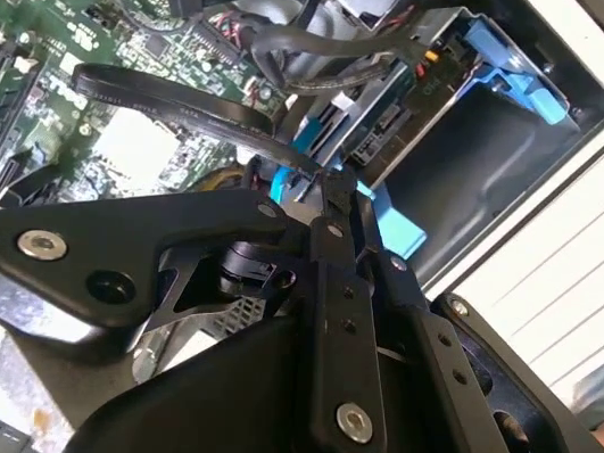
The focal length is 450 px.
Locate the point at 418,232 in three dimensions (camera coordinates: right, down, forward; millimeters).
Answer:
(50, 3, 191)

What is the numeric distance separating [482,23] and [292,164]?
3.34 inches

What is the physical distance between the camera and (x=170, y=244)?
3.36 inches

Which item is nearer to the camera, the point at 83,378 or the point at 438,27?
the point at 83,378

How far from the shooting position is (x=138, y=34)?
289 millimetres

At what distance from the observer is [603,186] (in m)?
0.334

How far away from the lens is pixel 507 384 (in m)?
0.097

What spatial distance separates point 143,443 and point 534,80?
0.174 meters

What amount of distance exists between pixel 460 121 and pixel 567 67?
11.5 cm

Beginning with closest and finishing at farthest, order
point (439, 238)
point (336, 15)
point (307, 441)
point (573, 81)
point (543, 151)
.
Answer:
point (307, 441)
point (573, 81)
point (543, 151)
point (439, 238)
point (336, 15)

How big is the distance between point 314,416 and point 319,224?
0.062 meters

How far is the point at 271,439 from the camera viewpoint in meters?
0.065

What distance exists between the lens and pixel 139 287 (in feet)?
0.235

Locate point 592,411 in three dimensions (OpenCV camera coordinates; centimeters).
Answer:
(43.2, 27.6, 64.5)

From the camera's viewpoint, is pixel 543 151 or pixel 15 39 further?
pixel 15 39

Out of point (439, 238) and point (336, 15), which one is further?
point (336, 15)

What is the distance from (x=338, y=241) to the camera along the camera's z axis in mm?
114

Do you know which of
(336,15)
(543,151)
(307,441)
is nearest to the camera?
(307,441)

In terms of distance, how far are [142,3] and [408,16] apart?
0.170m

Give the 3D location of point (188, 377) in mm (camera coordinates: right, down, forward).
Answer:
(-17, 22, 68)

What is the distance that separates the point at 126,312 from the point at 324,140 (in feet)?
0.569

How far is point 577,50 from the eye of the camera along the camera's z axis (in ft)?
0.476

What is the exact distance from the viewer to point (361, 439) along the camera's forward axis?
62 mm
